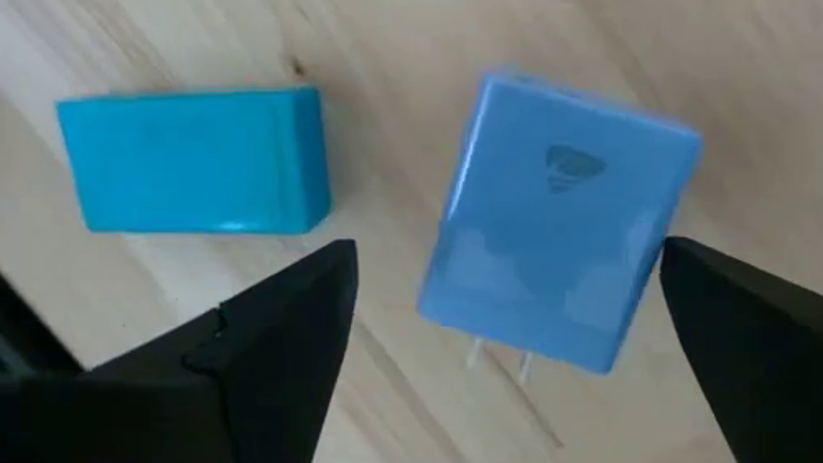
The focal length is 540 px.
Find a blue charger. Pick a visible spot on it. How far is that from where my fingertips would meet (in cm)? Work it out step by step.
Where the fingertips would meet: pixel (517, 262), depth ≈ 10.9 cm
Blue charger: pixel (560, 241), depth ≈ 10.3 cm
Ahead = object depth - fingertip depth = 10.3 - 10.9 = -0.6 cm
Right of the fingertips ≈ 0.8 cm
Down from the fingertips ≈ -0.5 cm
Distance = √(ahead² + right² + down²) = √((-0.6)² + 0.8² + (-0.5)²) = 1.1 cm
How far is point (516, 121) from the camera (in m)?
0.099
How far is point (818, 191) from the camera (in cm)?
12.3
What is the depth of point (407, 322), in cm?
14.9
